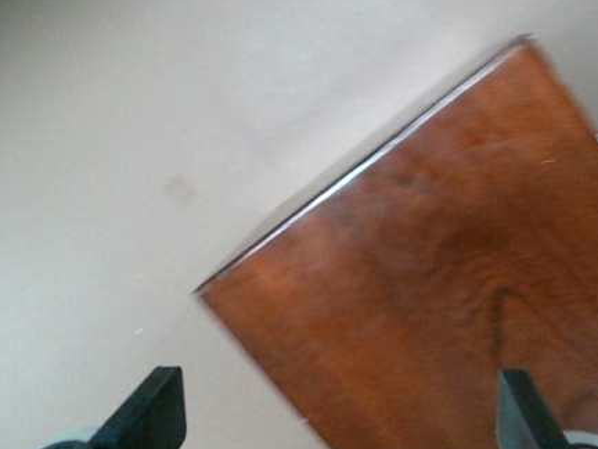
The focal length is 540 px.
Does the spot at (395,139) or the spot at (97,298) sit farther from the camera?
=> the spot at (97,298)
Am I right that the spot at (165,117) is closer to the camera than the spot at (291,265), or not?
=> no
Which sits further from the lens, the spot at (71,415) or the spot at (10,87)?
=> the spot at (71,415)
What is the depth value of the spot at (140,318)? (Unit: m)
=> approximately 0.612 m
Distance from the spot at (97,298) to the spot at (165,117)? (Unit: m)
=> approximately 0.217 m
If I drew a straight line from the spot at (10,87) to the spot at (395,139), how long would it be? (Unit: m)
=> approximately 0.444 m
how far between the spot at (140,318) and the spot at (71,415)
(Unit: m)
=> approximately 0.156 m
